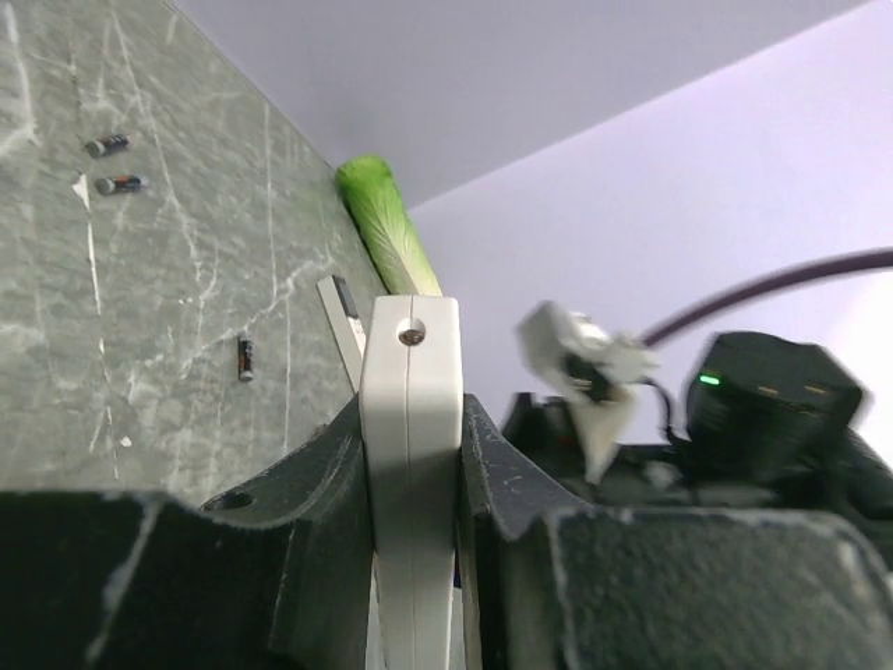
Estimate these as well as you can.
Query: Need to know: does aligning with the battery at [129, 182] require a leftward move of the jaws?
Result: yep
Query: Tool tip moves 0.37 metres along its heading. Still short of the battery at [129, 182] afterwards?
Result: nope
